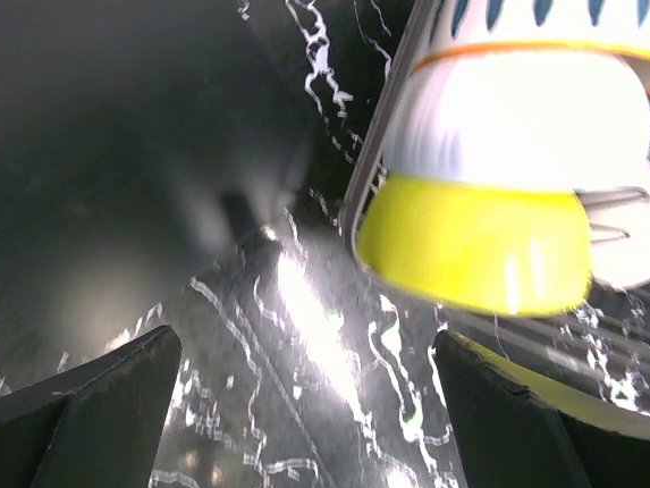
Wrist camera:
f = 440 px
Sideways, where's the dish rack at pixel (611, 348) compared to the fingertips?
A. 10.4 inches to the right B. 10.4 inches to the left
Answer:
A
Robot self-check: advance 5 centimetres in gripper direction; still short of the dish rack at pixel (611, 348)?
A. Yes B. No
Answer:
A
